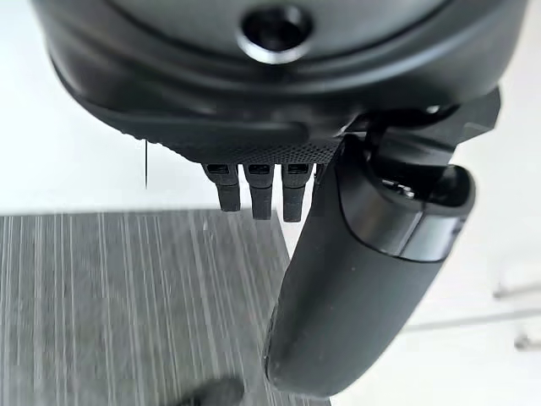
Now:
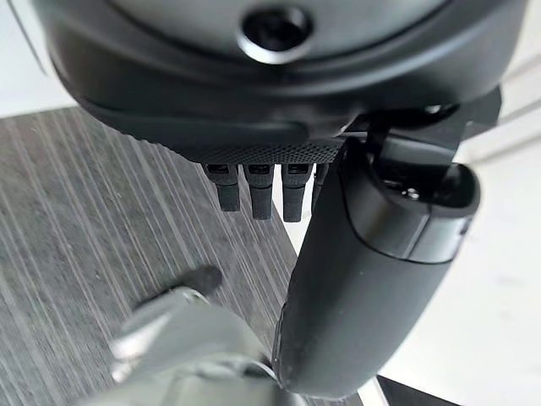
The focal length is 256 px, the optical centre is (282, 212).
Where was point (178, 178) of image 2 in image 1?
[223, 278]
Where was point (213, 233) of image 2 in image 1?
[243, 339]
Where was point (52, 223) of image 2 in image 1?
[104, 309]
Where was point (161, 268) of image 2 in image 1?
[187, 372]
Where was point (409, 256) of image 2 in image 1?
on the gripper
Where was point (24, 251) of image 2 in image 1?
[70, 334]
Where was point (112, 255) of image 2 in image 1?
[146, 350]
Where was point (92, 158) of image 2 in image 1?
[156, 252]
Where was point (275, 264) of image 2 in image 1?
hidden
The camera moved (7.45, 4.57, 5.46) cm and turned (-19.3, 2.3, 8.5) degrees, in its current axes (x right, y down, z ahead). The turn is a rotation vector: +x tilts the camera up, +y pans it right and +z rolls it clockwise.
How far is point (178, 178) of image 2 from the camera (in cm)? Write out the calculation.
Match in image 1: (223, 278)
Lens distortion: small
Corrected for the turn = (223, 278) rotated by (19.3, -2.3, -8.5) degrees = (218, 199)
Shift in x = 218 - 178 = 40 px
Pixels from centre = 218 - 282 = -64 px
Depth = (focal length · move right - pixels from centre · move ahead) / shift = (256 · 7.45 - (-64) · 5.46) / 40 = (1907.2 - (-349.44)) / 40 = 2256.64 / 40 = 56.4 cm
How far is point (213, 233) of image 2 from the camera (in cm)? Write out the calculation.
Match in image 1: (243, 339)
Lens distortion: small
Corrected for the turn = (243, 339) rotated by (19.3, -2.3, -8.5) degrees = (248, 249)
Shift in x = 248 - 213 = 35 px
Pixels from centre = 248 - 282 = -34 px
Depth = (focal length · move right - pixels from centre · move ahead) / shift = (256 · 7.45 - (-34) · 5.46) / 35 = (1907.2 - (-185.64)) / 35 = 2092.84 / 35 = 59.8 cm
